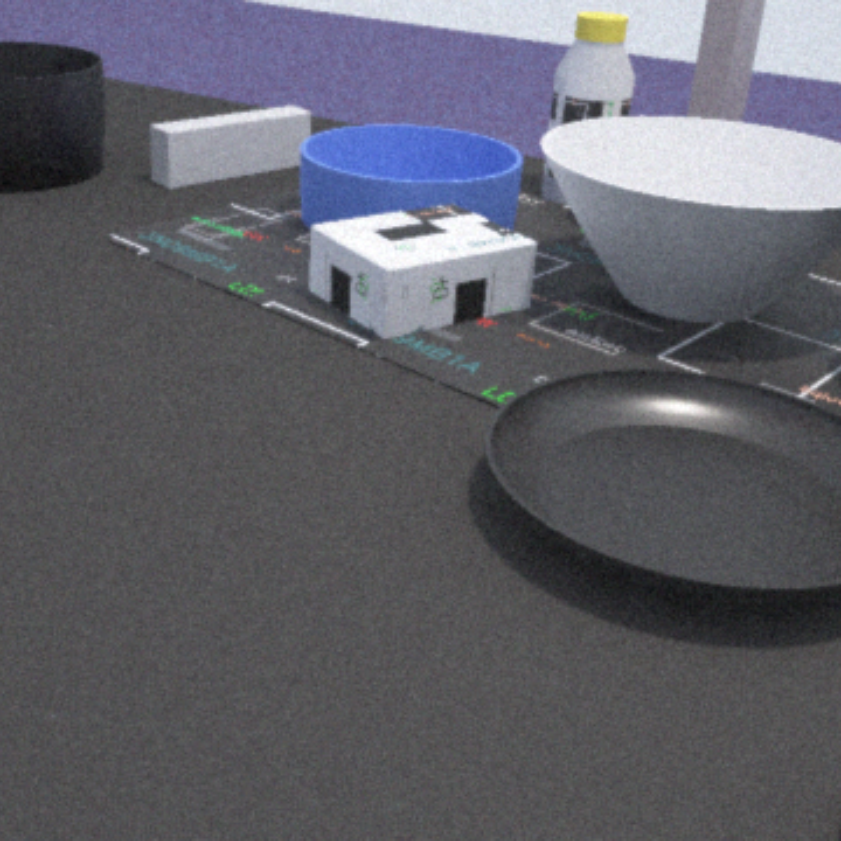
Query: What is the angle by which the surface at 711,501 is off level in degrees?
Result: 0 deg
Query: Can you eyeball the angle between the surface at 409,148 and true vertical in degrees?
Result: 1 deg
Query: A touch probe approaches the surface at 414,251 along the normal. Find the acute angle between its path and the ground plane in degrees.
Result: 89 deg
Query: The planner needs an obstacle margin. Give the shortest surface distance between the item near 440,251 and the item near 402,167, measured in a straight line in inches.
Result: 0.7 inches
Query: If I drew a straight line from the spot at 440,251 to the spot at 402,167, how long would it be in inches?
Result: 8.4 inches
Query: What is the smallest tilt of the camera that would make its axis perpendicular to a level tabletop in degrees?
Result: 62 deg
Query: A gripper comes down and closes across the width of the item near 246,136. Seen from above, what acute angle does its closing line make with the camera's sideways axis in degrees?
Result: 45 deg
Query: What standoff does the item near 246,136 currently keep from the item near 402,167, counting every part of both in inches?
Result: 2.5 inches
